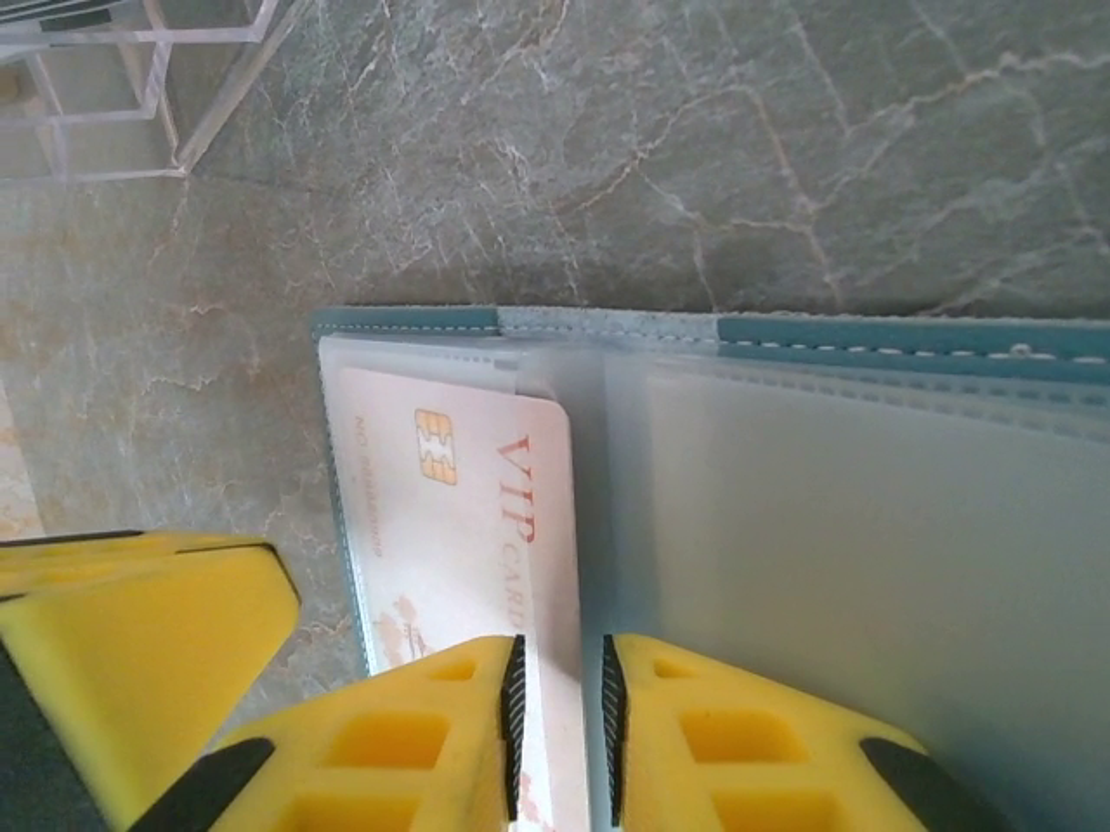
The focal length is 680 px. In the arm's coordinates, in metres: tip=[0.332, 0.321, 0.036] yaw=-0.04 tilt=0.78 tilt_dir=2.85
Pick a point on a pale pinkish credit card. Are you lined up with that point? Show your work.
Pale pinkish credit card: pixel (457, 489)
Where the gripper would land, going straight down: (580, 654)
Error right in the picture ≈ -0.025 m
Error up in the picture ≈ 0.019 m
Picture right, in the arm's axes = (cos(yaw), sin(yaw)) = (cos(-0.04), sin(-0.04)) = (0.999, -0.040)
Picture up, in the arm's axes = (-sin(yaw), cos(yaw)) = (0.040, 0.999)
Move = error right × picture right + error up × picture up = -0.025 × (0.999, -0.040) + 0.019 × (0.040, 0.999) = (-0.024, 0.020) m
Goal = tip + move = (0.332, 0.321) + (-0.024, 0.020) = (0.308, 0.341) m
Length of the move = √((-0.024)² + 0.020²) = 0.031 m
Lined up (within 0.02 m)? 0.031 ≥ 0.02, so no
